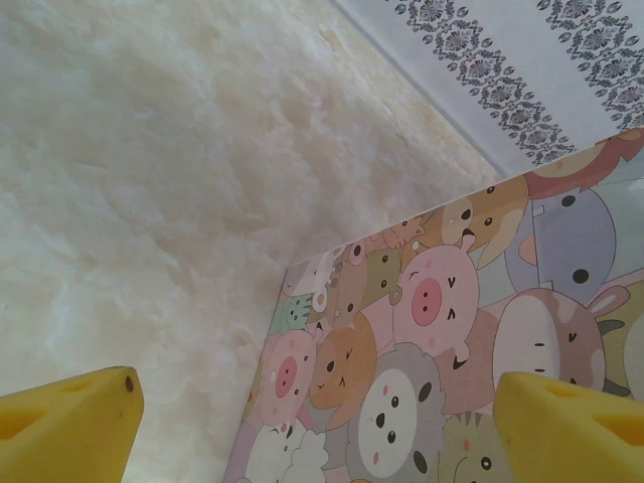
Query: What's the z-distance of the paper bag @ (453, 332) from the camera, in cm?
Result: about 18.7 centimetres
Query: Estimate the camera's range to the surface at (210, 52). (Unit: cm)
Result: about 36.6 centimetres
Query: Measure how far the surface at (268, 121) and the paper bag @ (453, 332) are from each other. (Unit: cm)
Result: about 28.2 centimetres
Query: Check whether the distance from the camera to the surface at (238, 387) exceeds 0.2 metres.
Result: yes
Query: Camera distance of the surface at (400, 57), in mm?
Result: about 586 millimetres
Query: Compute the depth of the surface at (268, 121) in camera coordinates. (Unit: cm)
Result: about 38.9 centimetres
